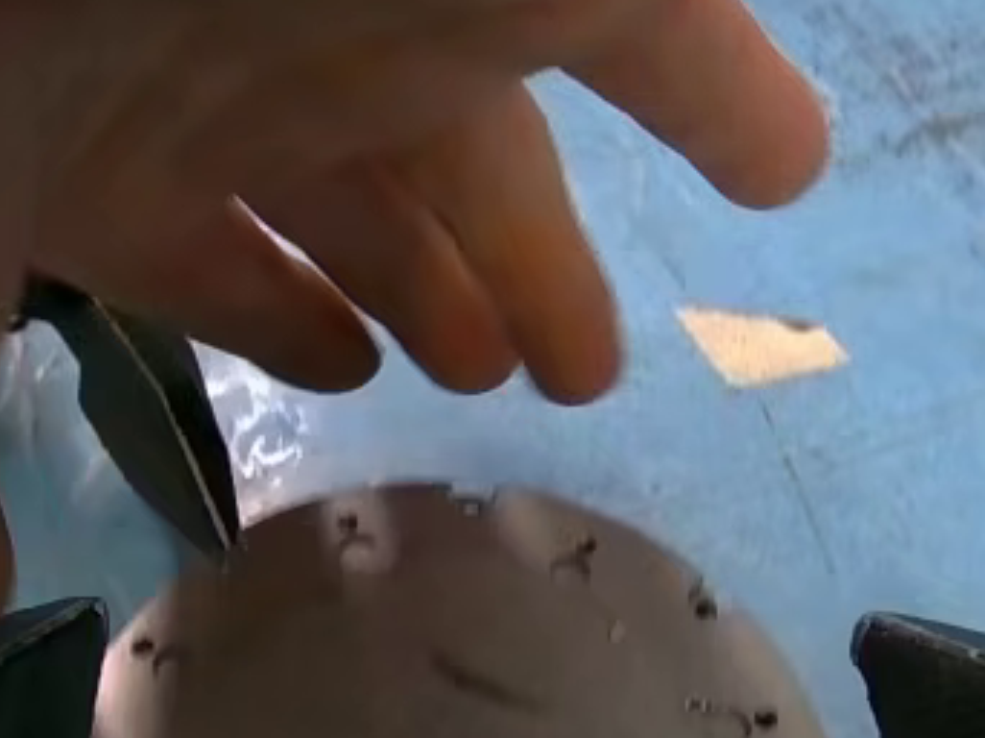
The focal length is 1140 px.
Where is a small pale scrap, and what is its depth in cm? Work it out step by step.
Pixel: (750, 347)
Edges: (698, 344), (844, 360)
Size in the image = sqrt((844 - 698)^2 + (360 - 344)^2) = 147 px
Real size ≈ 2.8 cm
Depth = focal length * real size / size in the image = 1140 * 2.8 / 147 = 21.7 cm
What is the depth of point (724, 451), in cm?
20.9
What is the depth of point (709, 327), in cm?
23.2
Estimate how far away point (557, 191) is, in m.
0.154
